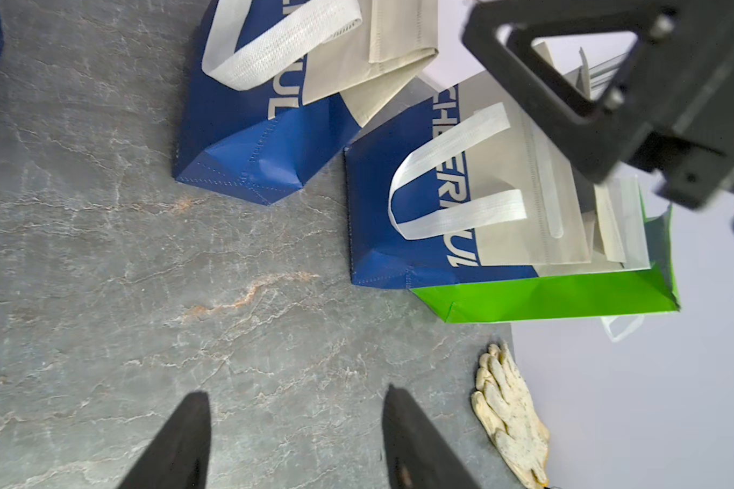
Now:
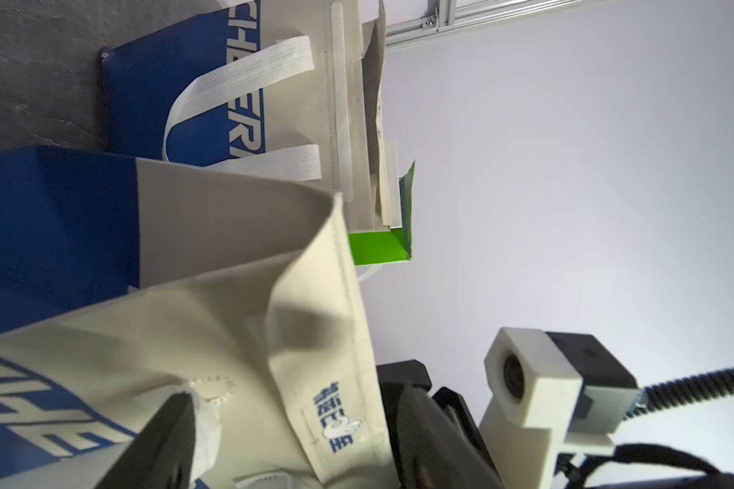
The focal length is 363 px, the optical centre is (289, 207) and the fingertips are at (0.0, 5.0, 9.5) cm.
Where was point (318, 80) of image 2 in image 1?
[516, 135]
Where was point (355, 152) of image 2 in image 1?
[561, 192]
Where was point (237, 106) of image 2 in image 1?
[444, 168]
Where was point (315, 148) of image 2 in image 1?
[517, 192]
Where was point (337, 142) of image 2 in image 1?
[541, 185]
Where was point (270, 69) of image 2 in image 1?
[470, 135]
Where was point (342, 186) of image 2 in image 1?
[550, 225]
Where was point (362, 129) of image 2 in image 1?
[567, 170]
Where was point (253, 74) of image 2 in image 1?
[455, 141]
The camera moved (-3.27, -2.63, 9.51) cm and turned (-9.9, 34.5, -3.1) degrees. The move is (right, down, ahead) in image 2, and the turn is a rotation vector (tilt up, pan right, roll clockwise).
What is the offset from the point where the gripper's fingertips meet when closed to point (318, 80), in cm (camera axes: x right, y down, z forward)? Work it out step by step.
Match in image 1: (516, 135)
Lens distortion: small
Without the rotation = (516, 135) rotated by (9.9, -34.5, 3.1) degrees = (281, 88)
Shift in x = 281 - 318 = -37 px
Pixels from centre = 281 - 289 = -8 px
Depth = (focal length · move right - pixels from centre · move ahead) / shift = (363 · (-3.27) - (-8) · 9.51) / (-37) = (-1187.01 - (-76.08)) / (-37) = -1110.93 / (-37) = 30.0 cm
Right of the camera ≈ 2.4 cm
Down from the camera ≈ -9.8 cm
Offset = (right, down, depth) - fingertips = (2.4, -9.8, 30.0) - (0.0, 5.0, 9.5) = (2.4, -14.8, 20.5) cm
Would closing now pinch that exact spot? no
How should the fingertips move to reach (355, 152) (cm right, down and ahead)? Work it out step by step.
Match in image 1: (561, 192)
Lens distortion: small
Without the rotation = (561, 192) rotated by (9.9, -34.5, 3.1) degrees = (307, 143)
Shift in x = 307 - 355 = -48 px
Pixels from centre = 307 - 289 = 18 px
Depth = (focal length · move right - pixels from centre · move ahead) / shift = (363 · (-3.27) - 18 · 9.51) / (-48) = (-1187.01 - 171.18) / (-48) = -1358.19 / (-48) = 28.3 cm
Right of the camera ≈ 5.1 cm
Down from the camera ≈ -4.0 cm
Offset = (right, down, depth) - fingertips = (5.1, -4.0, 28.3) - (0.0, 5.0, 9.5) = (5.1, -9.0, 18.8) cm
Would closing now pinch that exact spot? no
